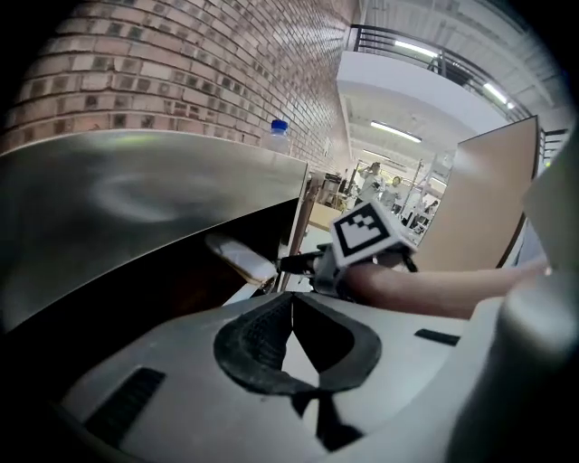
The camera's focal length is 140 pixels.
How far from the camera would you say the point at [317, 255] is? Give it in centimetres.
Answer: Maybe 17.7 centimetres.
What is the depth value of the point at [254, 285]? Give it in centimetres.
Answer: Around 33.8 centimetres.
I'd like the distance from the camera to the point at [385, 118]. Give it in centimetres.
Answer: Depth: 239.7 centimetres.
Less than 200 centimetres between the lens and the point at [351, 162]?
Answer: No.
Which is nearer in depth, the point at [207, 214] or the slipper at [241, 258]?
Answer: Looks like the point at [207, 214].
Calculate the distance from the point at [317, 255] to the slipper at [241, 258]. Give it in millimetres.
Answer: They're about 270 millimetres apart.
